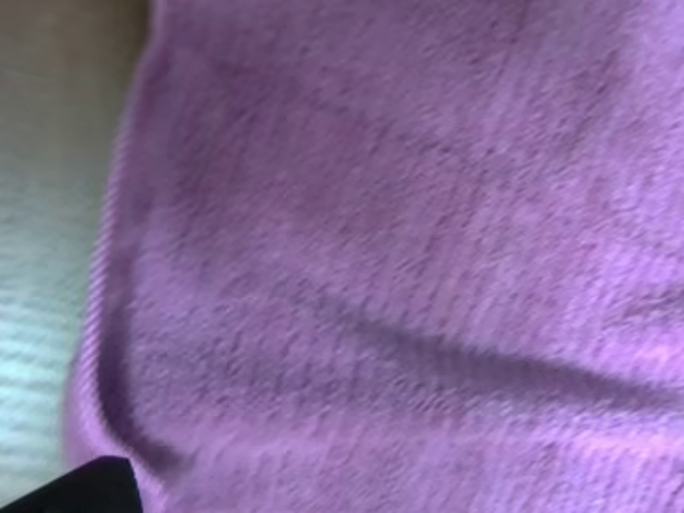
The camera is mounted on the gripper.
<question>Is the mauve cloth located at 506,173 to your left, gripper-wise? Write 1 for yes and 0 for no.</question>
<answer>0</answer>
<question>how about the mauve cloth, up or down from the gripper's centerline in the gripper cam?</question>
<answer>Up</answer>
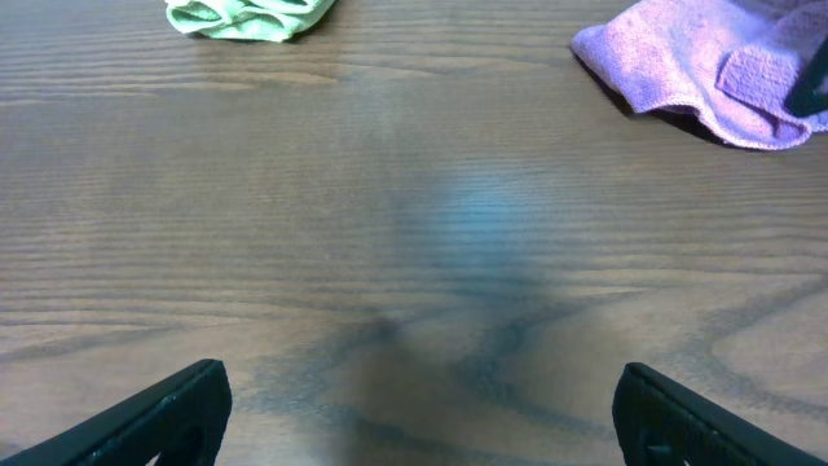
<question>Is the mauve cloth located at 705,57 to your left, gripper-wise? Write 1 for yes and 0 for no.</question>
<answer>0</answer>
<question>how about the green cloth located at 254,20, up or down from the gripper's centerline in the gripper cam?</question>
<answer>Up</answer>
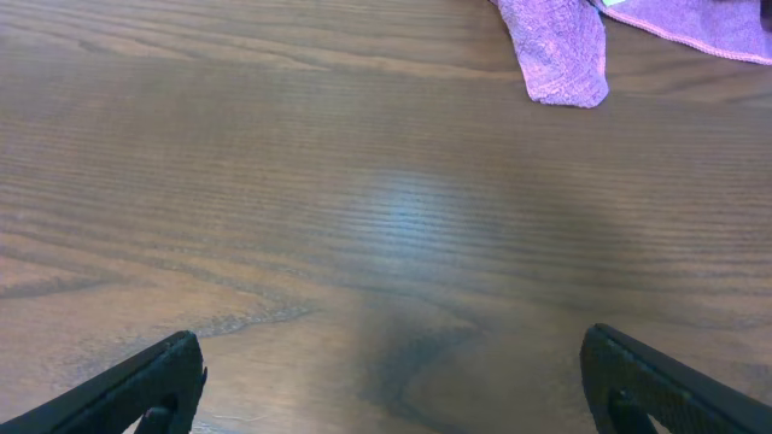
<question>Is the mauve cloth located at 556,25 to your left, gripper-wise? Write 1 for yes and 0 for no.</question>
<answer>0</answer>
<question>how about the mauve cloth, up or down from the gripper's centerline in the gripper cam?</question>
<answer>Up</answer>
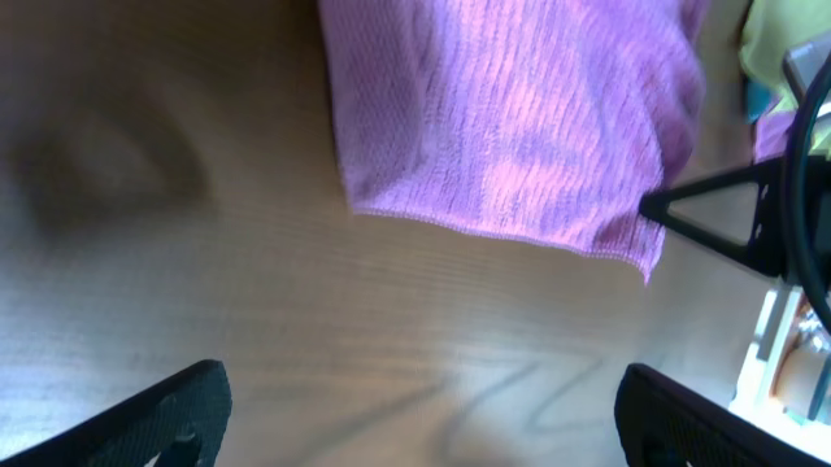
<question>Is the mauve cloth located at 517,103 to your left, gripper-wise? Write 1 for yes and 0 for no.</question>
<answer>0</answer>
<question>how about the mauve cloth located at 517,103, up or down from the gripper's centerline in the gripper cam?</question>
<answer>Up</answer>
